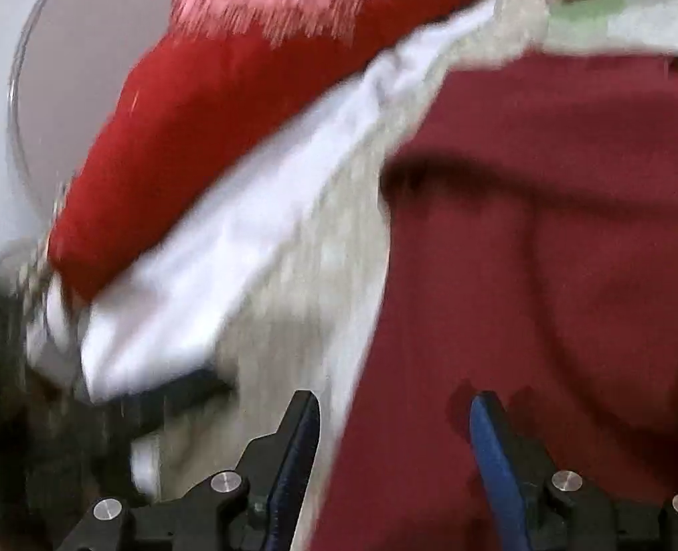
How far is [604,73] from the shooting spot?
0.217 metres

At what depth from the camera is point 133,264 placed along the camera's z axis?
454mm

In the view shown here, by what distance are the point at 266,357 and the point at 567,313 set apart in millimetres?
179

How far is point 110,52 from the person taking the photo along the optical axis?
1.026 m

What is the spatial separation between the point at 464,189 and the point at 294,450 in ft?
0.566

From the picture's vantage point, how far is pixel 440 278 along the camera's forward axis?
19.7cm

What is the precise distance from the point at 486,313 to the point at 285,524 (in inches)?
4.98

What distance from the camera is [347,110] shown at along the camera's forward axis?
14.65 inches

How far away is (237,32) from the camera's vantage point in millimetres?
390

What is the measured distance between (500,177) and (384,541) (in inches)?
7.15

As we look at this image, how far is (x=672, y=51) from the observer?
206mm

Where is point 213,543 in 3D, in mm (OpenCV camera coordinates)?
(-24, 47, 60)

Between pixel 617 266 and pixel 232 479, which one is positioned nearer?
pixel 232 479

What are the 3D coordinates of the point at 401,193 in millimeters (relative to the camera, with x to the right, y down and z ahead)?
(37, -49, 242)

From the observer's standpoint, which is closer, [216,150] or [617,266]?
[617,266]

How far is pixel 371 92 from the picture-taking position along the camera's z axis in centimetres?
37.6

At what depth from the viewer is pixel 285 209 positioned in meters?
0.344

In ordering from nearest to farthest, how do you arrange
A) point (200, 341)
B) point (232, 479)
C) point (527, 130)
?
1. point (232, 479)
2. point (527, 130)
3. point (200, 341)

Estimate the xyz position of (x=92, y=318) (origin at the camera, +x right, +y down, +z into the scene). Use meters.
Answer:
(-0.312, 0.049, 0.449)

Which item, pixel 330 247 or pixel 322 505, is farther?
pixel 330 247

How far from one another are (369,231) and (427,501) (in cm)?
17.7

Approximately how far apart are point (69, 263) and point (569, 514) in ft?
1.732

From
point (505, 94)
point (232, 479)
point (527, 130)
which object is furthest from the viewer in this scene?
point (505, 94)
